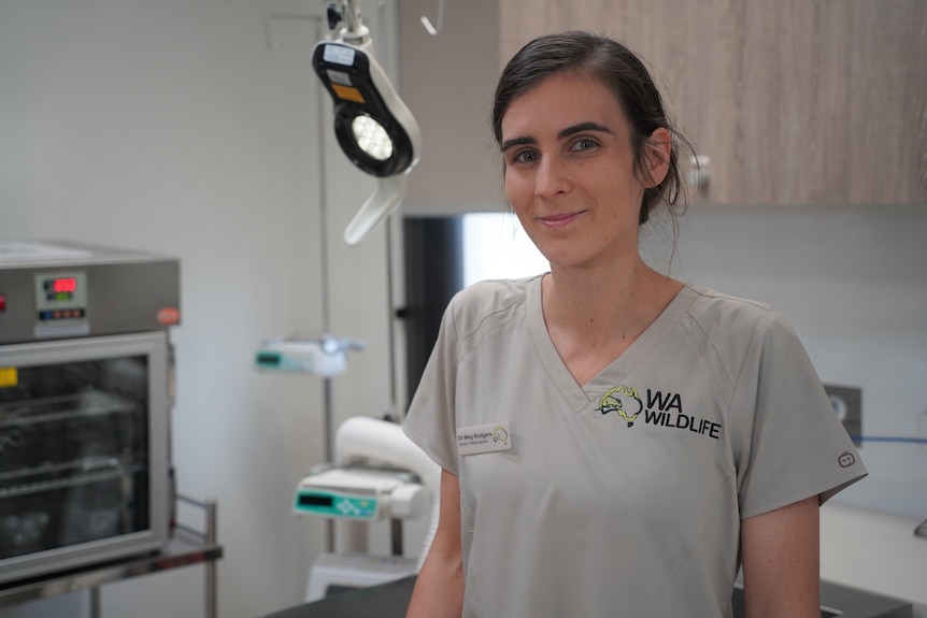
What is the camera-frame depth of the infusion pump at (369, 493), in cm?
226.4
